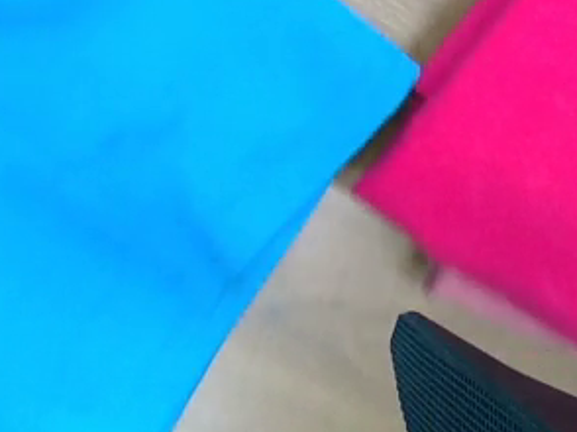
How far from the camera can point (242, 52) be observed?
10.19 inches

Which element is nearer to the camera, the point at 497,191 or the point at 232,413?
the point at 497,191

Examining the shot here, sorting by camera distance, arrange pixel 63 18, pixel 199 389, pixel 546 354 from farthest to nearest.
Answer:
pixel 546 354, pixel 199 389, pixel 63 18

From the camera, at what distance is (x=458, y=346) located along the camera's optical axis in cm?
12.7

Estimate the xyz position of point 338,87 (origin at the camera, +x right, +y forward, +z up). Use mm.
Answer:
(16, 268, 43)

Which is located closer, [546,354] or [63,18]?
[63,18]

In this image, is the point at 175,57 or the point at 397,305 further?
the point at 397,305

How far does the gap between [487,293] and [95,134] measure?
0.144 meters

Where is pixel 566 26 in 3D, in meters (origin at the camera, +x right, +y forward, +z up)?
(0.084, 0.249, 0.058)

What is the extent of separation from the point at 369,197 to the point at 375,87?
3.9 centimetres

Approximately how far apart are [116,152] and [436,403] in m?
0.160

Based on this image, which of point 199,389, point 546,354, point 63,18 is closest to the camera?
point 63,18

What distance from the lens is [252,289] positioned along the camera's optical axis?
0.279 m

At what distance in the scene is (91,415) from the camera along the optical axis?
27.3 centimetres

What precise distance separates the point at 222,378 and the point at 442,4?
0.501 feet

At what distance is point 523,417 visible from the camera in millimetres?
97

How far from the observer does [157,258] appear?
10.48 inches

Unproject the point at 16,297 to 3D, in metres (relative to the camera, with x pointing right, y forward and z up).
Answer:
(-0.093, 0.258, -0.028)

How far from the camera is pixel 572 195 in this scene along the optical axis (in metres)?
0.258

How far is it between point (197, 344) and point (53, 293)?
5.4cm

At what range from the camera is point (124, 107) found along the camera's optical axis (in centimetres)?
25.3

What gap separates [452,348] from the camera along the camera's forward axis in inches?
4.95

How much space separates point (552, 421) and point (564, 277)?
175mm
